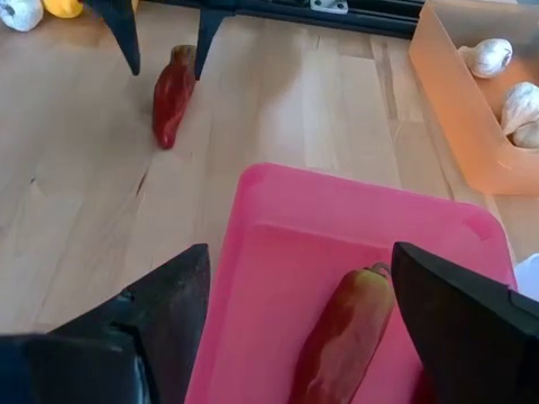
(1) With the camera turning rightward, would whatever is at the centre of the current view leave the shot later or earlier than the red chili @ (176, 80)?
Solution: Later.
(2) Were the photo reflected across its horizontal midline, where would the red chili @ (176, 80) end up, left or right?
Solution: Left.
